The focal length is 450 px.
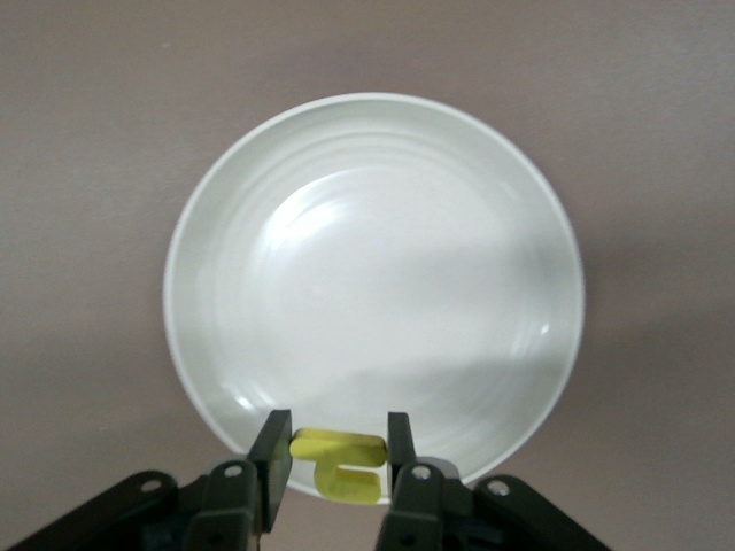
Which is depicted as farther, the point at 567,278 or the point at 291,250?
the point at 291,250

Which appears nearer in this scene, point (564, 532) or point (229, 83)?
point (564, 532)

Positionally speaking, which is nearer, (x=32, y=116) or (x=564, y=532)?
(x=564, y=532)

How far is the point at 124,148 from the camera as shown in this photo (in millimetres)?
230

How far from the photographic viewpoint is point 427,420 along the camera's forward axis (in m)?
0.236

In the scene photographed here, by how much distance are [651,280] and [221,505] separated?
0.729 ft

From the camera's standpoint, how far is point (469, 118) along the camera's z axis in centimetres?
19.6

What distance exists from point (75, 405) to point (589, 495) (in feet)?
0.958

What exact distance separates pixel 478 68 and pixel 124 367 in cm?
24.6

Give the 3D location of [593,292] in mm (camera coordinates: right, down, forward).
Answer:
(114, 8, 227)

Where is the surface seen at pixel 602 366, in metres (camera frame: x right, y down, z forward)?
(0.121, 0.047, 0.231)

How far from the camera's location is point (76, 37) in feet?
0.733

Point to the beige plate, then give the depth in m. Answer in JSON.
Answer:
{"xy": [373, 263], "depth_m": 0.227}

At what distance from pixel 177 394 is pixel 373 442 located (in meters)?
0.150

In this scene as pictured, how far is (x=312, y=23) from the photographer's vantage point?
0.712 ft

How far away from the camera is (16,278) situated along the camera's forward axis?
0.243 meters

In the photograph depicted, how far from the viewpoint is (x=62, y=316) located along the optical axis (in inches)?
9.62

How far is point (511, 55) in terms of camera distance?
0.214 metres
